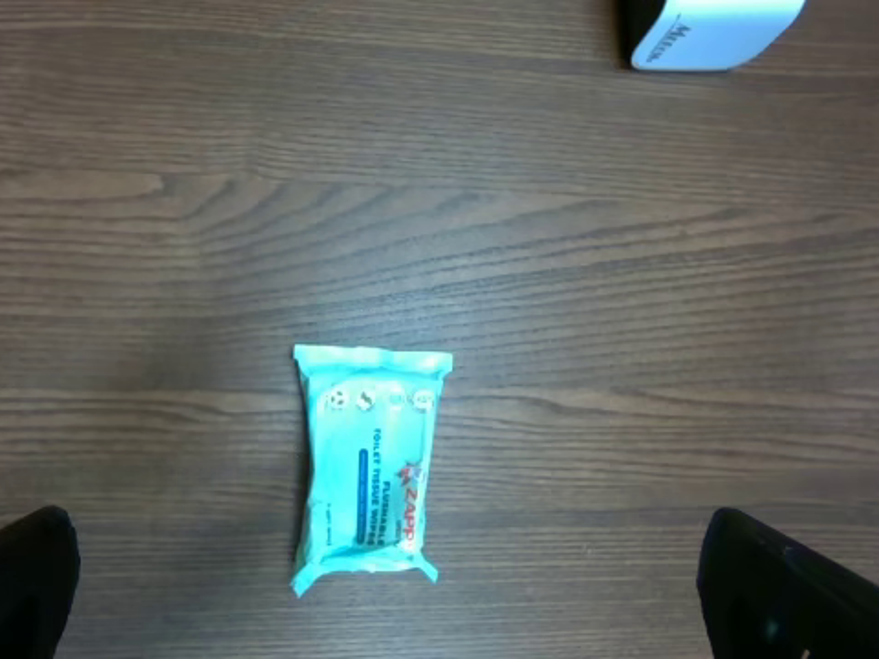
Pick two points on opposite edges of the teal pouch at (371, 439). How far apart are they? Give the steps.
Physical size: about 12.0 cm
Endpoints: (370, 571), (373, 348)
Apparent size = sqrt((373 - 370)^2 + (571 - 348)^2) = 223 px
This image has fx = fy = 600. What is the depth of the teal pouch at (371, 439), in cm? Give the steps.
Distance from the camera = focal length * physical size / apparent size = 600 * 12.0 / 223 = 32.3 cm
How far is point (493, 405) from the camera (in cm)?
35.3
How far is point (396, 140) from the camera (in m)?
0.359
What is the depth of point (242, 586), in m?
0.324
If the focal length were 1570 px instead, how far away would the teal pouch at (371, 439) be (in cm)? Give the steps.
Distance from the camera = focal length * physical size / apparent size = 1570 * 12.0 / 223 = 84.5 cm
